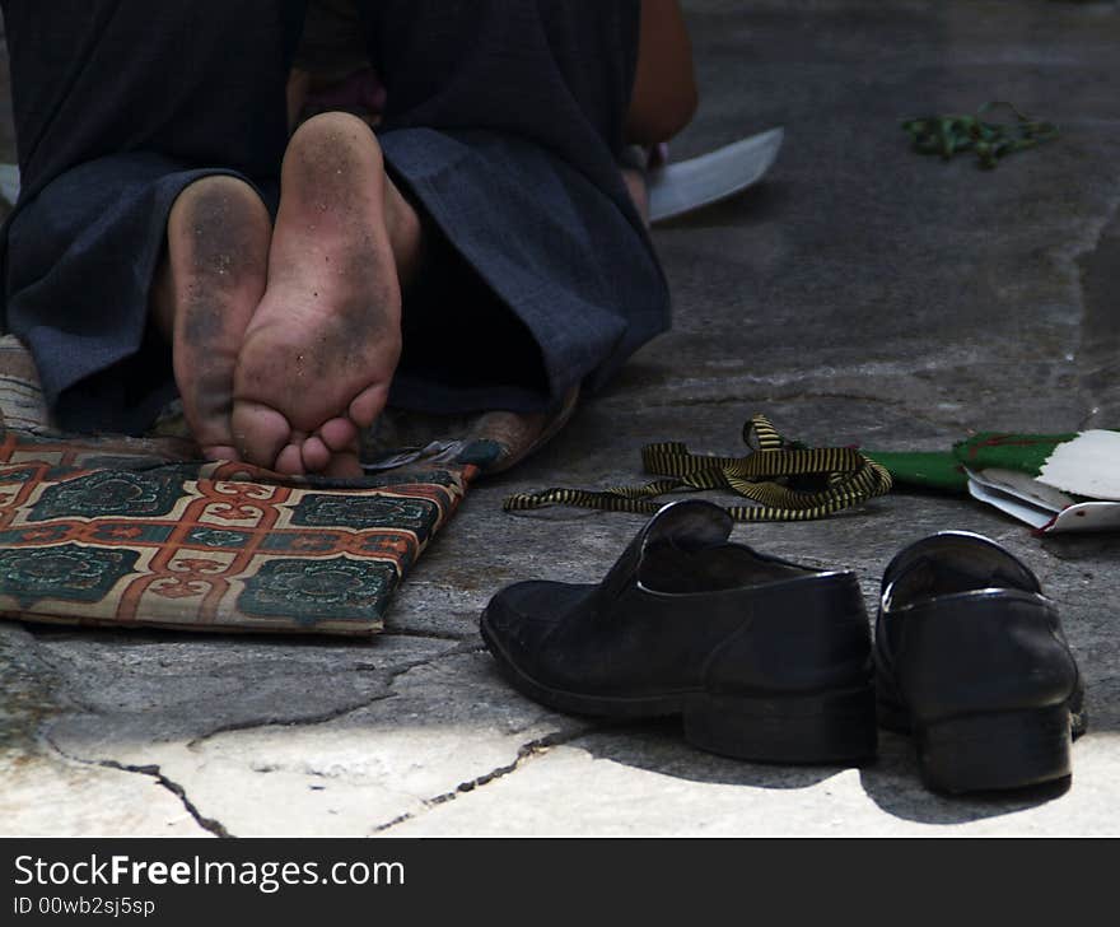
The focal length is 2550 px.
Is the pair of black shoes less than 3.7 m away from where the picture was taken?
Yes.

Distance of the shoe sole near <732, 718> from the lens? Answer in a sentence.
The shoe sole near <732, 718> sits 1.63 m from the camera.

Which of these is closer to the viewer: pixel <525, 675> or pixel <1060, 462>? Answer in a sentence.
Looking at pixel <525, 675> and pixel <1060, 462>, the camera sits closer to pixel <525, 675>.

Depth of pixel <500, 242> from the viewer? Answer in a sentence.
Measured from the camera, pixel <500, 242> is 2.42 m away.

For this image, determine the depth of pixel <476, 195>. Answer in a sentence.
Pixel <476, 195> sits 2.42 m from the camera.

